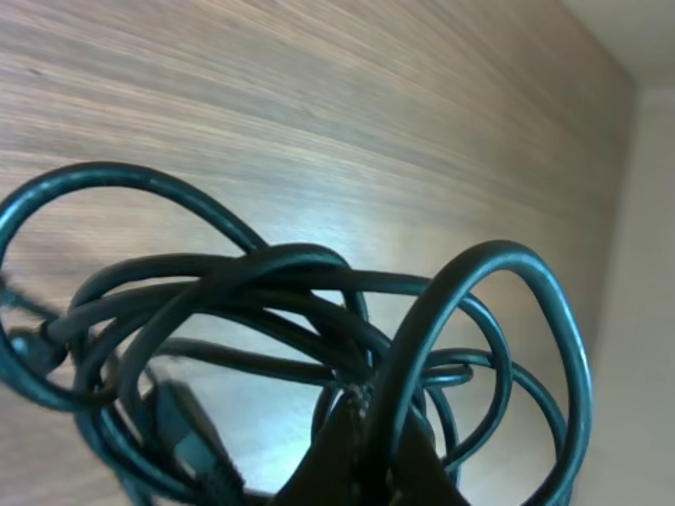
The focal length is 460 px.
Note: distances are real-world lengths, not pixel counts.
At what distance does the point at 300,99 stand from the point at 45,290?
18.9cm

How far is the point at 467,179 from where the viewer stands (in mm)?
456

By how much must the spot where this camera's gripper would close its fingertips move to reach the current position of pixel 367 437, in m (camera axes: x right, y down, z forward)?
(-0.002, -0.004, -0.022)

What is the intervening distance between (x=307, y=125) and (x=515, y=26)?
302mm

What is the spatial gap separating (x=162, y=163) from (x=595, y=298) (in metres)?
0.756

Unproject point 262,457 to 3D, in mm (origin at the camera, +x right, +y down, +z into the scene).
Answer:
(-55, 150, 339)

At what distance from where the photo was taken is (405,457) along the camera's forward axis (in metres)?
0.065

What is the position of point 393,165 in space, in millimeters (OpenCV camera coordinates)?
(48, -74, 384)

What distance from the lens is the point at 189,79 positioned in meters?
0.266

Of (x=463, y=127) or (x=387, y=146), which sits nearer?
(x=387, y=146)

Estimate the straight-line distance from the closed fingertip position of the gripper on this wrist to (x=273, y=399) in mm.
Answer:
259

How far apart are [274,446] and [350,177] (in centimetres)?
21.1

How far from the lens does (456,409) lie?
1.670 ft

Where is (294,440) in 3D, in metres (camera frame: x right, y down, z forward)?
(-0.033, 0.146, 0.357)

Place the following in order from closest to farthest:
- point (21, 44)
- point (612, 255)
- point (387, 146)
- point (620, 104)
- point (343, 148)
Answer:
point (21, 44) < point (343, 148) < point (387, 146) < point (620, 104) < point (612, 255)

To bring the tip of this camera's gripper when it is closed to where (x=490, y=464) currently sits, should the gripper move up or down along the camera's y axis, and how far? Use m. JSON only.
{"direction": "down", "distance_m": 0.248}

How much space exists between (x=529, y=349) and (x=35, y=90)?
60.3cm

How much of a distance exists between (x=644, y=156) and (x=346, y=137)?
0.659 metres

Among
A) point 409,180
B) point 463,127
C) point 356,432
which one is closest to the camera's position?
point 356,432

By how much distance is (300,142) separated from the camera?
0.321m

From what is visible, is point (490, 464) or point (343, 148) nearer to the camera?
point (343, 148)

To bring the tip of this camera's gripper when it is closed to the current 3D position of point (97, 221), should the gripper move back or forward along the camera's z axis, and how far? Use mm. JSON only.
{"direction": "forward", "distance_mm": 152}

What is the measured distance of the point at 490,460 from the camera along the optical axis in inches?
23.15

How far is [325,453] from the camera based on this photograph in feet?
0.218

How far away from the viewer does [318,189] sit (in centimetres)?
33.6

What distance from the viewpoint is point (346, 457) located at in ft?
0.216

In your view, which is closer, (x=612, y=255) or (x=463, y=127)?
(x=463, y=127)
